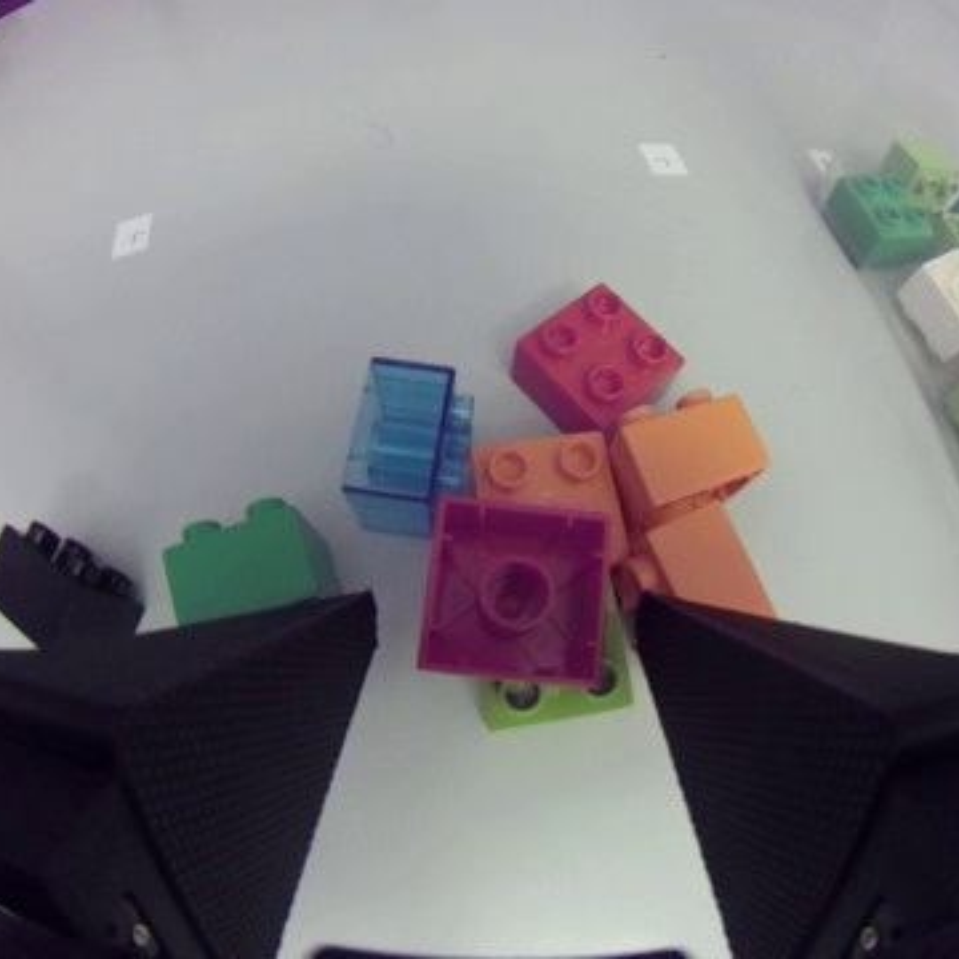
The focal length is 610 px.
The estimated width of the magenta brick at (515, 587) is 3 cm.
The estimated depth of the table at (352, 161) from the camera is 19 cm.
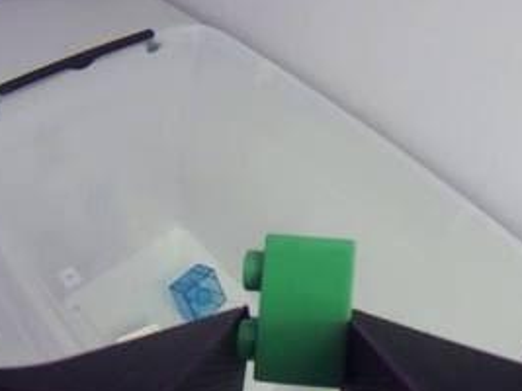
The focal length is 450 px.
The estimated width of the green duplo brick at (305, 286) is 2 cm.
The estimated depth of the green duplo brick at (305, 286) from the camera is 9 cm.
